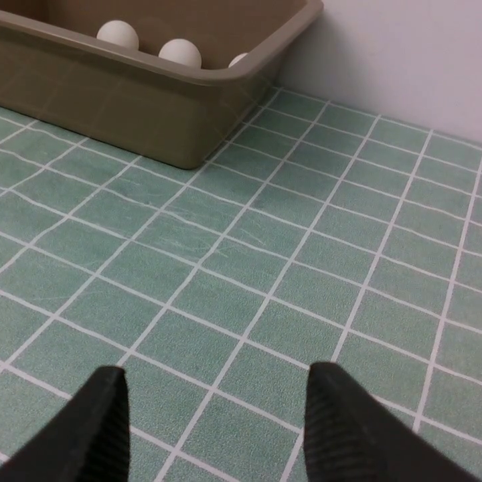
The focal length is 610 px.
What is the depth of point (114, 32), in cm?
56.2
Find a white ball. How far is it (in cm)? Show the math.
Position in the image: (187, 52)
Endpoints: (163, 46), (201, 57)
Size in the image = √((201 − 163)² + (57 − 46)²) = 40 px
True size ≈ 3.5 cm
Depth = focal length × true size ÷ size in the image = 610 × 3.5 ÷ 40 = 53.4 cm
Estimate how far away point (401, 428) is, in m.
0.089
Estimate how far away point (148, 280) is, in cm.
36.0
